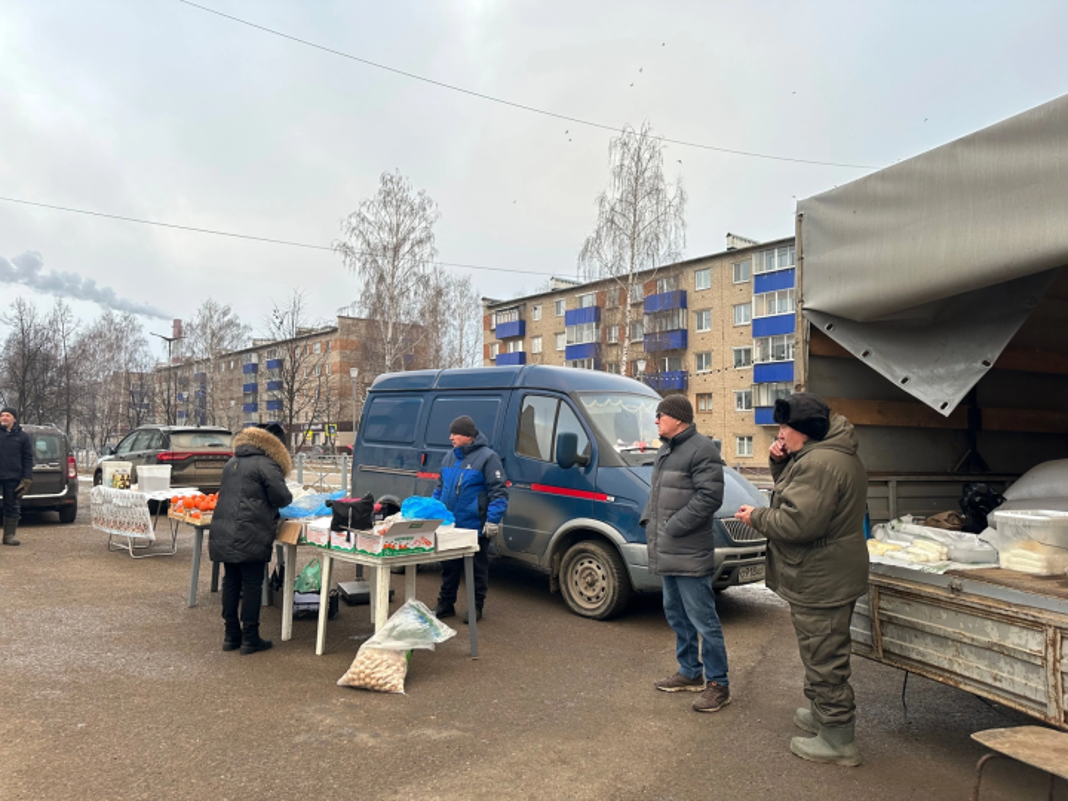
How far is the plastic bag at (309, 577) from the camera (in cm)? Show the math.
Endpoints: (314, 557), (314, 593)
Physical size: about 32.2 cm
Size in the image = 593 - 557 = 36 px
Focal length: about 720 px
Distance from the camera = focal length * physical size / size in the image = 720 * 32.2 / 36 = 644.0 cm
